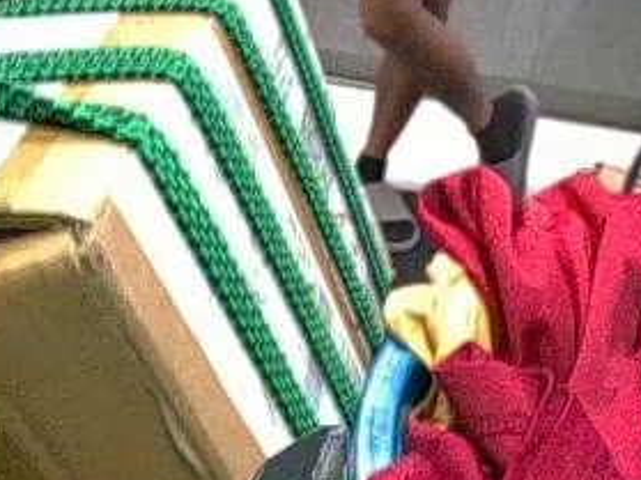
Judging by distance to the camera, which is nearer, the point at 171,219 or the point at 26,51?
the point at 171,219

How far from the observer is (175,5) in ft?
0.95

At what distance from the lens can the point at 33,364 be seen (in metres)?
0.19

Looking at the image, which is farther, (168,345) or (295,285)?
(295,285)

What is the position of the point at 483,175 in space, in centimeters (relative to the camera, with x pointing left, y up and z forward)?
(-6.4, 2.5, 36.7)

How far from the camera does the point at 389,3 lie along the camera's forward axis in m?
1.38

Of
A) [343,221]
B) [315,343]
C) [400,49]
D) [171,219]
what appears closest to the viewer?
[171,219]

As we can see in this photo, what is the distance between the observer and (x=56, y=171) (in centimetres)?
20.2

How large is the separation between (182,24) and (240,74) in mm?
24

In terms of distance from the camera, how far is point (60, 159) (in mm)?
206

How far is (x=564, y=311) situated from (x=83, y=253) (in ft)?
0.66

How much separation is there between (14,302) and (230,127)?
0.10 m

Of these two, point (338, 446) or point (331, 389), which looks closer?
point (338, 446)

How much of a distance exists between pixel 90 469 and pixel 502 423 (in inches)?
5.33

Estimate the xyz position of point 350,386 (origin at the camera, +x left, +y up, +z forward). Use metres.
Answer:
(-0.011, -0.051, 0.320)

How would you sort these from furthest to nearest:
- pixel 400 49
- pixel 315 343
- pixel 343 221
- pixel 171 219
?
pixel 400 49, pixel 343 221, pixel 315 343, pixel 171 219

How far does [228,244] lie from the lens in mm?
242

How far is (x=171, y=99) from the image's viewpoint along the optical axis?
0.784 ft

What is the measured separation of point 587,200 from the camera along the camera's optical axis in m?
0.39

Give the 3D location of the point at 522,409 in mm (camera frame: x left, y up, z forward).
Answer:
(-65, -54, 292)

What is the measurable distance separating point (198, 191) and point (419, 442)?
11.3 cm

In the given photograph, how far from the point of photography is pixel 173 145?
0.746 feet

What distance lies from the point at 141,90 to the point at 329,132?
5.88 inches
